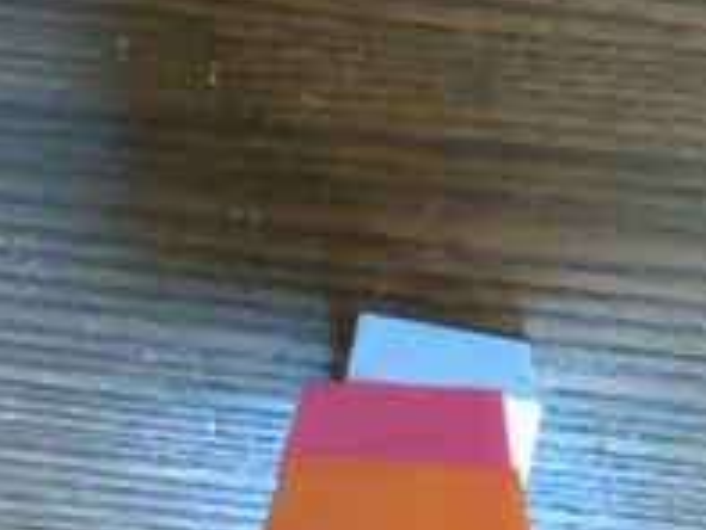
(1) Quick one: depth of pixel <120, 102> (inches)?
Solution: 7 in.
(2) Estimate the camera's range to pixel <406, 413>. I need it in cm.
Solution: 14 cm.
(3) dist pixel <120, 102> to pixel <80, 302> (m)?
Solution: 0.03 m.
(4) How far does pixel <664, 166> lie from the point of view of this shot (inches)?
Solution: 7 in.
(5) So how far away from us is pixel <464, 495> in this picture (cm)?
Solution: 12 cm.
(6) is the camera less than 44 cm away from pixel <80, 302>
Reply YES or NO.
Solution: YES.
